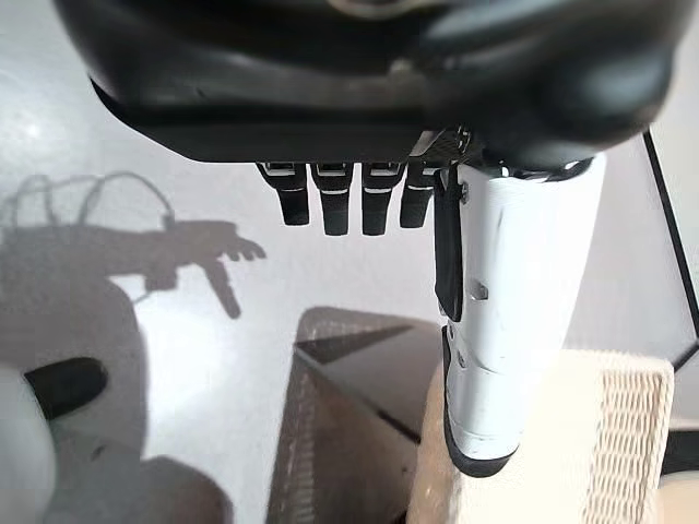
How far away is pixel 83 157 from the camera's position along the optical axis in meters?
0.503

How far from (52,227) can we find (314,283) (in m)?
0.376

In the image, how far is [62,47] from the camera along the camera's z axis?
49.3 centimetres

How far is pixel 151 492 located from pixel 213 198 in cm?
43.9

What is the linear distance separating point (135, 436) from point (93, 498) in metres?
0.086

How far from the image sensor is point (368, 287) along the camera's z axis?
666 millimetres

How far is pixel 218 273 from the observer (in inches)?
22.34

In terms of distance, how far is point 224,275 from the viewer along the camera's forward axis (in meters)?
0.571

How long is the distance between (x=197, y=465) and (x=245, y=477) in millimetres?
77

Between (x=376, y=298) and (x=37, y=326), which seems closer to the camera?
(x=37, y=326)

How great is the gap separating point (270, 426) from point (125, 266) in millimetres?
332

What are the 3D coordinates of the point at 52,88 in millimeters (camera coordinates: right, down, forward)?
(-428, -236, 494)

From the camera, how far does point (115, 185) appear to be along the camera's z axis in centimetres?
51.6

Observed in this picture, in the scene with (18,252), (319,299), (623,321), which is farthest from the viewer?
(623,321)

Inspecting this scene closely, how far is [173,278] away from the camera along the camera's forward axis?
538 millimetres

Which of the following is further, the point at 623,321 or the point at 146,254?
the point at 623,321

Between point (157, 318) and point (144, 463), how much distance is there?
204 millimetres

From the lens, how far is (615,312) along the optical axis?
0.891 m

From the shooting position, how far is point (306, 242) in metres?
0.625

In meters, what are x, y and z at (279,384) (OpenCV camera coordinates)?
(-0.134, 0.213, 0.593)

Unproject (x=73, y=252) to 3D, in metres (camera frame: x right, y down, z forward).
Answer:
(-0.392, -0.006, 0.487)

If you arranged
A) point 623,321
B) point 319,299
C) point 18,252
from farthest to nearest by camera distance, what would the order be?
point 623,321 → point 319,299 → point 18,252

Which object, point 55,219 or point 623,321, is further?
point 623,321
